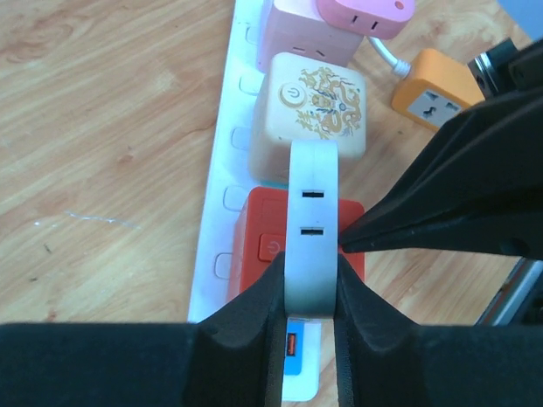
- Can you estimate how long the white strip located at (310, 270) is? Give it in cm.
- Maybe 5.8 cm.
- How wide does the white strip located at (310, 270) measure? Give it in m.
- It measures about 0.016 m.
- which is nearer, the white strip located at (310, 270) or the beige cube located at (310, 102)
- Closer: the white strip
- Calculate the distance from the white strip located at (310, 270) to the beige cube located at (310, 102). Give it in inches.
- It's about 4.4 in.
